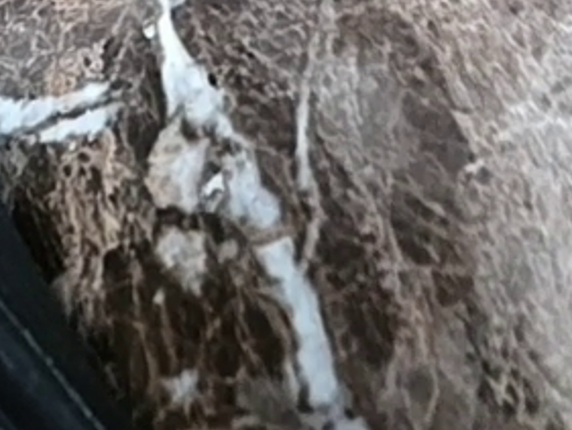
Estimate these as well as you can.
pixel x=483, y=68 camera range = 0.092 m.
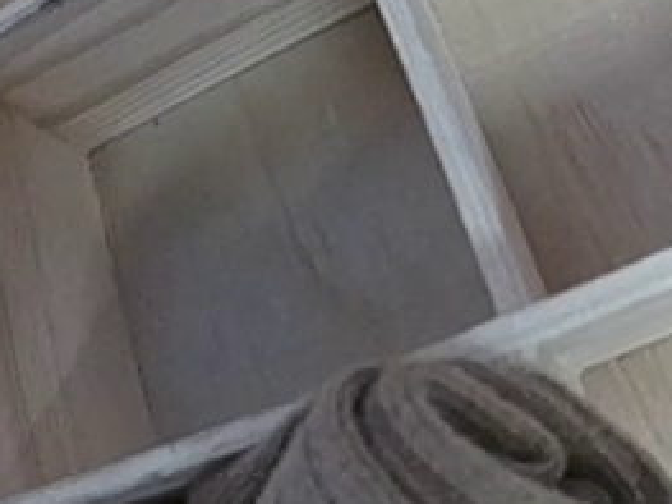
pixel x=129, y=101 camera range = 0.162 m.
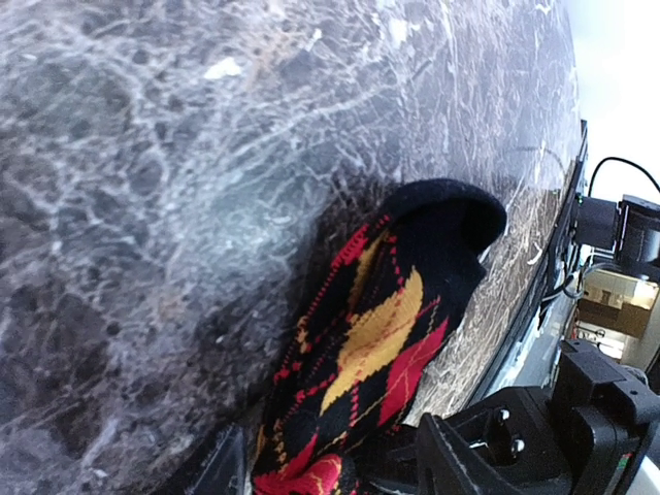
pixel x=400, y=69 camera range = 0.110 m.
